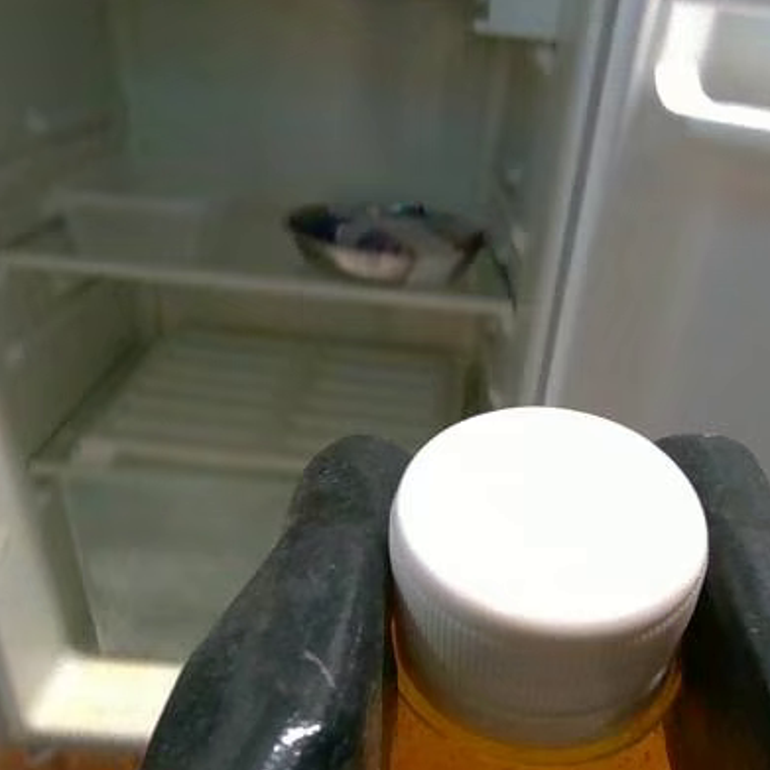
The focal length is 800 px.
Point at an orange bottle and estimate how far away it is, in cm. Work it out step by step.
Position in the image: (550, 532)
Edge pixels: (400, 666), (672, 666)
Size in the image = 672 - 400 = 272 px
Physical size ≈ 2.4 cm
Distance = focal length * physical size / size in the image = 800 * 2.4 / 272 = 7.1 cm
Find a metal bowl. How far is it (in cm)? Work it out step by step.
Position in the image: (388, 245)
Edge pixels: (298, 244), (483, 244)
Size in the image = 483 - 298 = 185 px
Physical size ≈ 14.2 cm
Distance = focal length * physical size / size in the image = 800 * 14.2 / 185 = 61.4 cm
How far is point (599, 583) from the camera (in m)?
0.064
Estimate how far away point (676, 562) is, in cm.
6.6
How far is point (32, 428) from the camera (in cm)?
65.8
